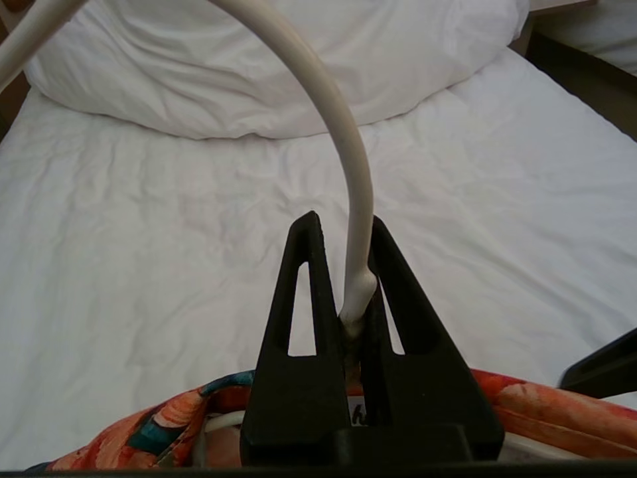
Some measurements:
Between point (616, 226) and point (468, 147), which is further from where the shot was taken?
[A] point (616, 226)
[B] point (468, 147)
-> B
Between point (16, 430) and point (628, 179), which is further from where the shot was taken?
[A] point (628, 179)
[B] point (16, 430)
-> A
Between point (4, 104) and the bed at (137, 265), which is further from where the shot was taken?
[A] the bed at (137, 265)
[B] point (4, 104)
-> B
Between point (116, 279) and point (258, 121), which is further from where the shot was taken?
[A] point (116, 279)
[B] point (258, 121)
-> B
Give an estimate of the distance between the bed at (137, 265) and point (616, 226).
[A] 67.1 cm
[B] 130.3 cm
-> A
